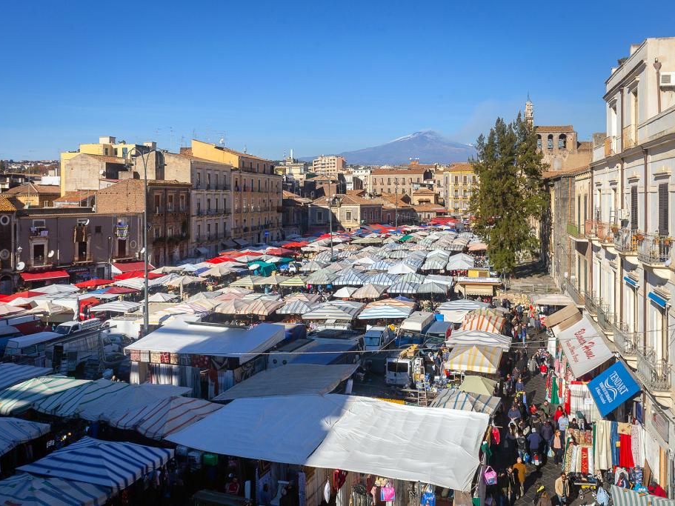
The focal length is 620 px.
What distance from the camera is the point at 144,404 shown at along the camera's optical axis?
43.3 ft

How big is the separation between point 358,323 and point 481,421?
15.3 m

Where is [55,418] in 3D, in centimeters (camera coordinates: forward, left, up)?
(1439, 661, -388)

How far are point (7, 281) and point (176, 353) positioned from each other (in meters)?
23.2

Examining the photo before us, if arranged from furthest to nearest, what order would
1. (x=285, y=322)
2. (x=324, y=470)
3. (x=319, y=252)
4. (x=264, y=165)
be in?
1. (x=264, y=165)
2. (x=319, y=252)
3. (x=285, y=322)
4. (x=324, y=470)

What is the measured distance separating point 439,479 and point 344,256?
35380mm

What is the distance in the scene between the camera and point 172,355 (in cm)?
1755

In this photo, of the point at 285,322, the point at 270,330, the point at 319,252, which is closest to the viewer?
the point at 270,330

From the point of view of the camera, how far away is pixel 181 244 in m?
48.8

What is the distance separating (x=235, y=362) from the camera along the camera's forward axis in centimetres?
1724

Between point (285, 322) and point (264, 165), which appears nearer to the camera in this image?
point (285, 322)

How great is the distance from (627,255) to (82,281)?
105 feet

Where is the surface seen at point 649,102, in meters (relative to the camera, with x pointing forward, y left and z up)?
(13.44, -6.70, 3.23)

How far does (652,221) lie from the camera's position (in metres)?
12.8

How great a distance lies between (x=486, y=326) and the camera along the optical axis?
852 inches

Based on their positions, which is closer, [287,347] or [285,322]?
[287,347]

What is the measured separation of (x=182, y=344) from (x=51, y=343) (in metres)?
5.99

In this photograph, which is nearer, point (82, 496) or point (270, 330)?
point (82, 496)

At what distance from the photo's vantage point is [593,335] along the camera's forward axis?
1750 cm

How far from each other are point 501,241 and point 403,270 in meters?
6.16

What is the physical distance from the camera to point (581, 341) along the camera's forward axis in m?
17.6

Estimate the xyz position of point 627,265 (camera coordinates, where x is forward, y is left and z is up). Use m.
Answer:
(14.94, -6.94, -0.30)

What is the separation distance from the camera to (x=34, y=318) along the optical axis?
2411 centimetres
